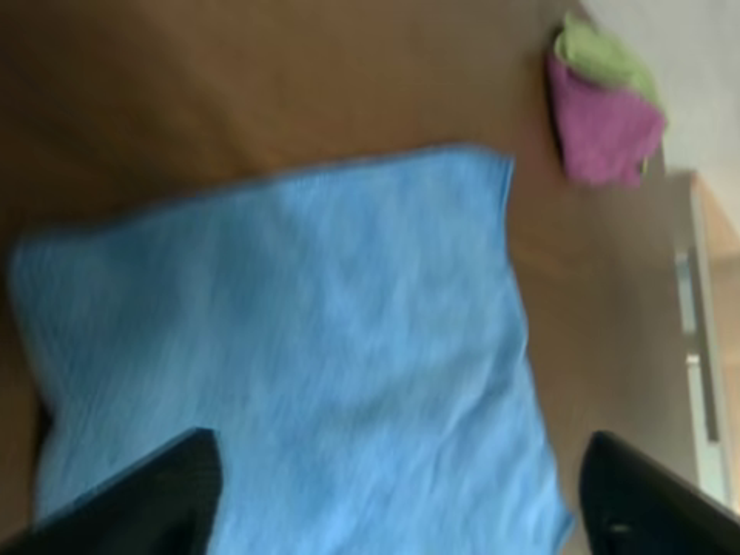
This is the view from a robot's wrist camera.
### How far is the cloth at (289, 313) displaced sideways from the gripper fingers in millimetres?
Just about 44 mm to the left.

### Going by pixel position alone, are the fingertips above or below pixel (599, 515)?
The fingertips appear above pixel (599, 515) in the picture.

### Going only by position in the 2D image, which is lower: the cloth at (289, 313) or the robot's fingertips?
In the 2D image, the robot's fingertips appear lower than the cloth at (289, 313).

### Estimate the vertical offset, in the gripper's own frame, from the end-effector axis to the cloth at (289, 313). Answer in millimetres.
Move 31 mm down.

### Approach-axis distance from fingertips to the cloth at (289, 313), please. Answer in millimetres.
Roughly 108 mm.

